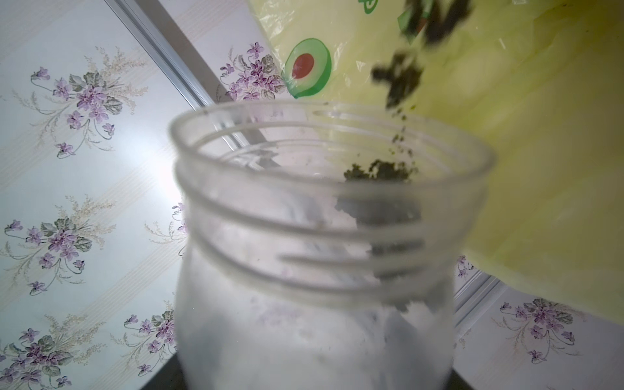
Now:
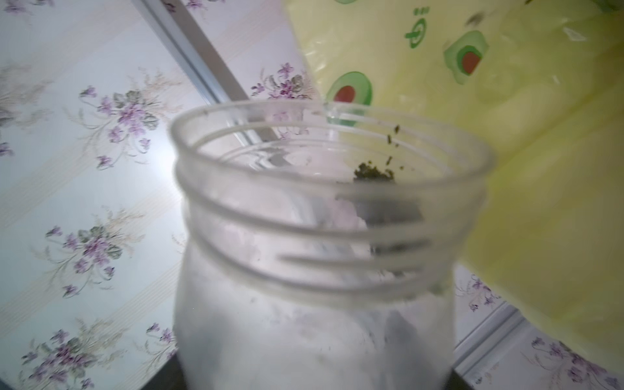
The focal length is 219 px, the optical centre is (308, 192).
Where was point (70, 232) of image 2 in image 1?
[32, 226]
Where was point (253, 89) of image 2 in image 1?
[222, 69]
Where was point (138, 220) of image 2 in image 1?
[107, 210]
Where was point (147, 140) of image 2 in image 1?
[111, 126]
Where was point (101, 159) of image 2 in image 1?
[61, 147]
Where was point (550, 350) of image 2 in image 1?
[516, 312]
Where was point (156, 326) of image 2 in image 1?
[134, 317]
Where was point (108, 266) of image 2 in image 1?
[78, 260]
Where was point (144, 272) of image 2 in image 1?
[118, 264]
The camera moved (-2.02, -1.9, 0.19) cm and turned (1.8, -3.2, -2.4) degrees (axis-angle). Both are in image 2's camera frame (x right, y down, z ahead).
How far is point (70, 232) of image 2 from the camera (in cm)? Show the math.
Match in image 1: (32, 226)
Lens distortion: small
Corrected for the turn = (32, 226) rotated by (-1.8, 3.2, 2.4) degrees = (59, 220)
Disparity in y = 220 − 232 = -12 px
Pixels from centre = 220 − 192 = 28 px
Depth = (focal length × move down − pixels from centre × move ahead) / disparity = (219 × (-1.9) − 28 × 0.19) / (-12) = (-416.1 − 5.32) / (-12) = -421.42 / (-12) = 35.1 cm
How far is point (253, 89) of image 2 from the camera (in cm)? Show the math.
Match in image 1: (222, 69)
Lens distortion: small, but non-square pixels can throw off triangulation
Depth ≈ 37.1 cm
